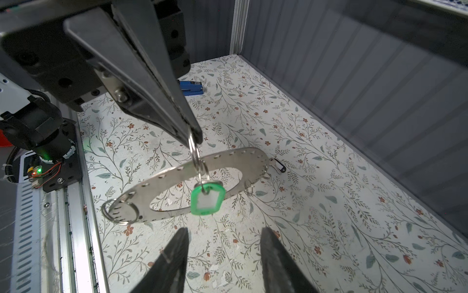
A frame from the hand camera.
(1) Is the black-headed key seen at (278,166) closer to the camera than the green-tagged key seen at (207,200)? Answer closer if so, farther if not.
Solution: farther
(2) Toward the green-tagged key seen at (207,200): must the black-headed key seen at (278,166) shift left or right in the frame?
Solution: left
